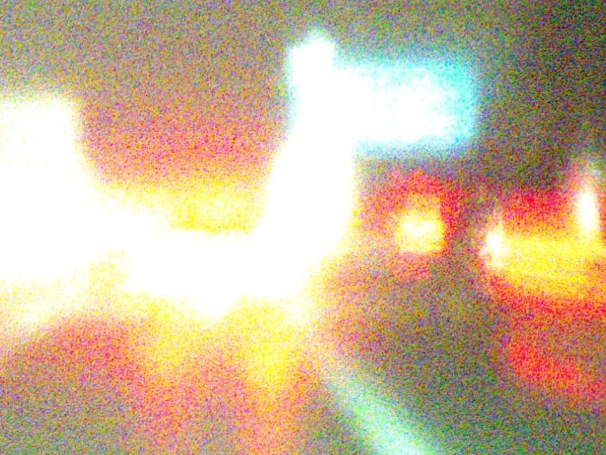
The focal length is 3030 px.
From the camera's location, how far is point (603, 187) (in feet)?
153

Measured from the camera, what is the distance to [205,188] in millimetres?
46281

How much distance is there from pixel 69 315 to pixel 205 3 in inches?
203

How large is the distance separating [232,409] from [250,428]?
15.5 inches

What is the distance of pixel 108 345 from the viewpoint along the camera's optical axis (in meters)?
46.3

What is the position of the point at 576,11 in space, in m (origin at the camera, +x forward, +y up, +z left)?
(46.31, 3.27, -4.16)

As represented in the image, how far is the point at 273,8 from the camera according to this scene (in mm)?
46099

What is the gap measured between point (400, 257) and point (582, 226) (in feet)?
9.25

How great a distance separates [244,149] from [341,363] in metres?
3.57

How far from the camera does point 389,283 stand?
46297 millimetres

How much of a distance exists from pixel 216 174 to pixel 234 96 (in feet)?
4.00

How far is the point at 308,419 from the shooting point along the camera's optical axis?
46320 mm

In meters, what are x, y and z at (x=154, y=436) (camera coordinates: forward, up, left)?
(46.27, -3.18, 2.28)

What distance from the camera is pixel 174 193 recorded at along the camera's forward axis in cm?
4627

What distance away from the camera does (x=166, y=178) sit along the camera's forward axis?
1821 inches

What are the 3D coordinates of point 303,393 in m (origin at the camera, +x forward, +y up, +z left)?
(46.38, -2.52, -0.01)

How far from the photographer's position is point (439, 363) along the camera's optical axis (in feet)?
152
